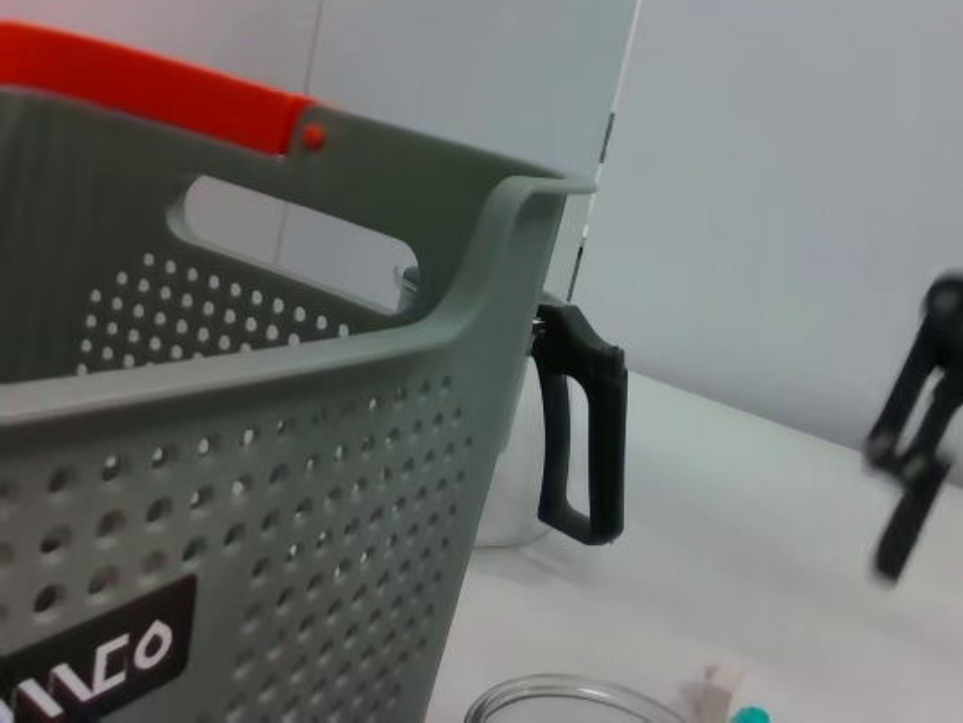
### How long is the black handle @ (567, 347) physically?
approximately 10.7 centimetres

### Camera-to-black handle @ (567, 347) range?
approximately 48.8 centimetres

